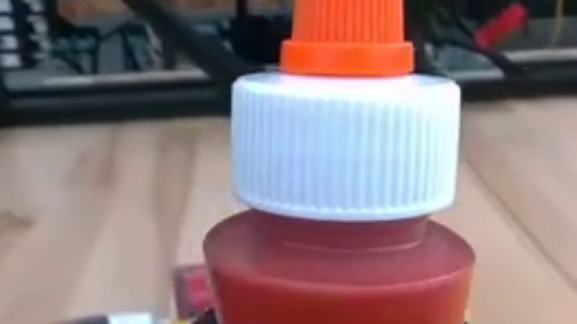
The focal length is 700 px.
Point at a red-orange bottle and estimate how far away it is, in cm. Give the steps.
Pixel: (340, 271)
Edge pixels: (210, 231), (450, 231)
Size in pixels = 450 - 210 = 240 px
Physical size ≈ 2.9 cm
Depth = focal length · physical size / size in pixels = 700 · 2.9 / 240 = 8.5 cm
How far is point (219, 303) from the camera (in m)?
0.085
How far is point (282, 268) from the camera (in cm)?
7.9
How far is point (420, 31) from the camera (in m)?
0.592
